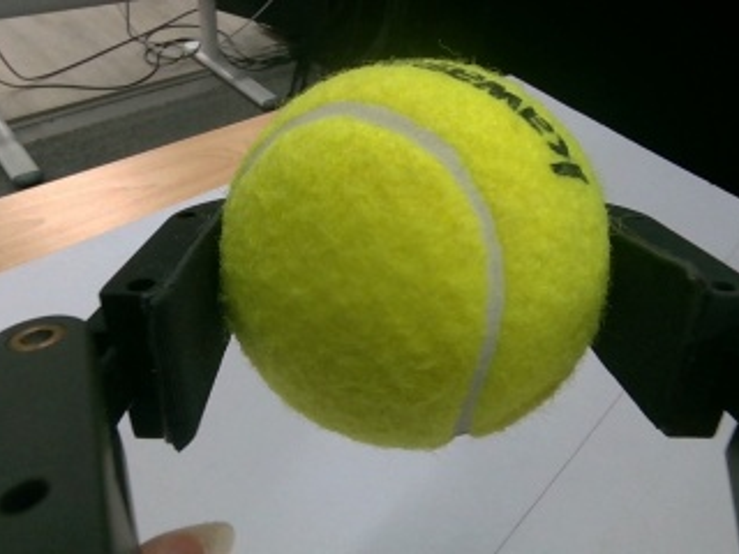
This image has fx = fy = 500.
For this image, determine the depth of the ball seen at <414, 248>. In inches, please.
2.8
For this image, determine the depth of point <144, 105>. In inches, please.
69.1
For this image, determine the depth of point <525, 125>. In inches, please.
3.1
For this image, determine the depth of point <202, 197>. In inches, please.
14.9
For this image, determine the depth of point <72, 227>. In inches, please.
14.5
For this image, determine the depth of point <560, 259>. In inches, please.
3.0
